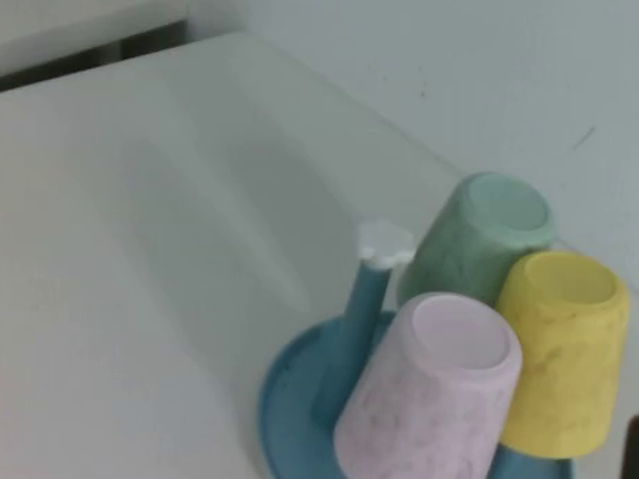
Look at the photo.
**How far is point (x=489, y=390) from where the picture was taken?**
Around 33.7 cm.

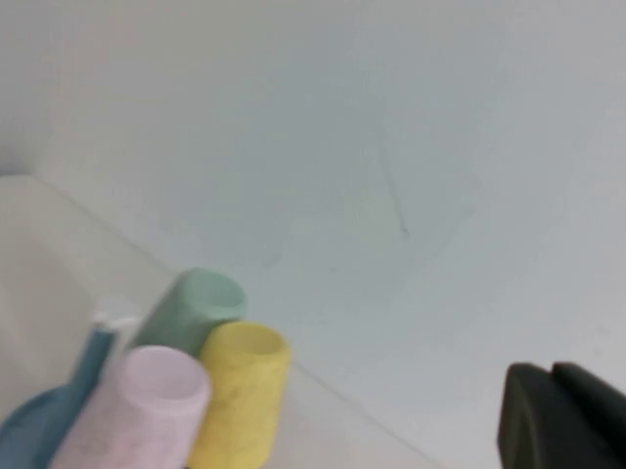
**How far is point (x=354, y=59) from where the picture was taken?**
Around 55.8 cm.

